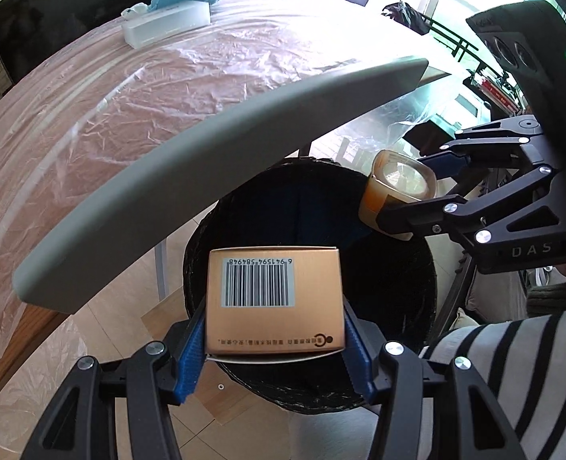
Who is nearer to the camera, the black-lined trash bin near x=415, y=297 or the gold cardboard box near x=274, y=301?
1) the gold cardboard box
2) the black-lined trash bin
1) the gold cardboard box
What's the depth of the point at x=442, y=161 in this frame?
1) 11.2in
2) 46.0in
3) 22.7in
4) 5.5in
4) 5.5in
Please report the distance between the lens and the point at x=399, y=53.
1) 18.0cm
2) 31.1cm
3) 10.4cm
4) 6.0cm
1) 18.0cm
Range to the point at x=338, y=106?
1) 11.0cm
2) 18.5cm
1) 11.0cm
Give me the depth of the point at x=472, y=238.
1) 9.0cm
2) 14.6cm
1) 9.0cm
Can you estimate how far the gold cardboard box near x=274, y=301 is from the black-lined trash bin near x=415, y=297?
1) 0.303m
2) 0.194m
2) 0.194m
